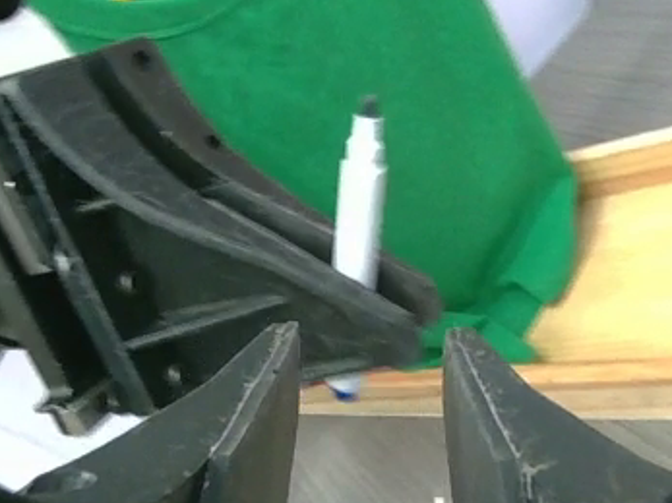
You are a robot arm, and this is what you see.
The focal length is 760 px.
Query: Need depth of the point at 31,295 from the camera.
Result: 210 millimetres
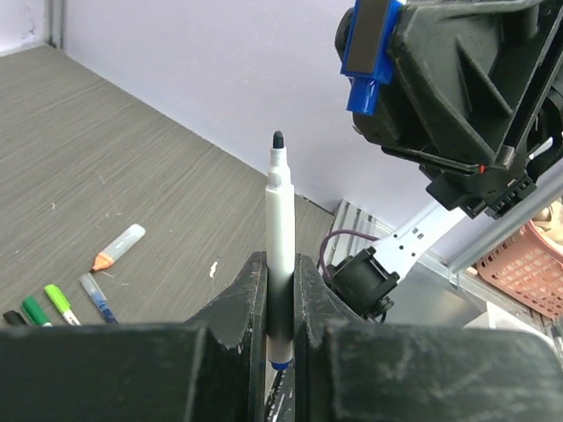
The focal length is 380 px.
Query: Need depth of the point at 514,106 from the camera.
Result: 155 millimetres
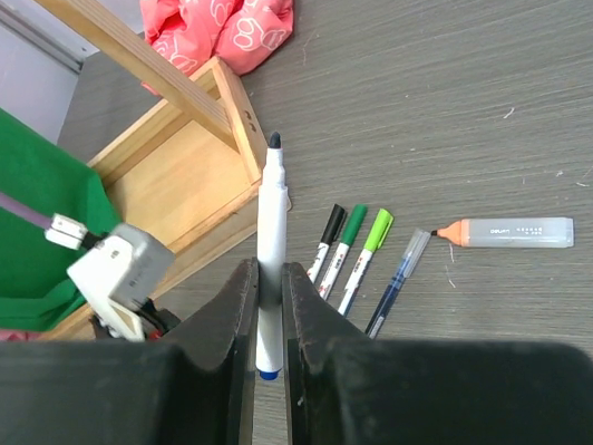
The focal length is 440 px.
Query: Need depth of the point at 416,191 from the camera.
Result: 414 millimetres
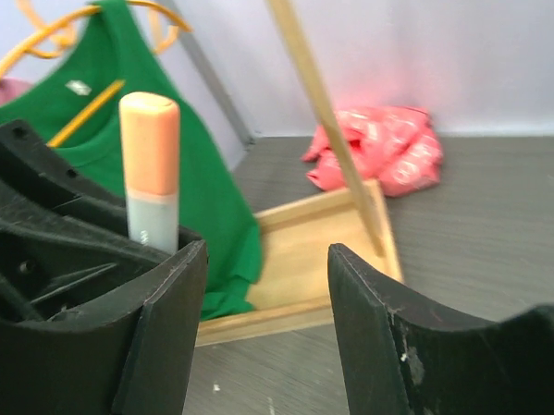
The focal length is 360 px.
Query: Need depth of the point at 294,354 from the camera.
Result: 549 millimetres
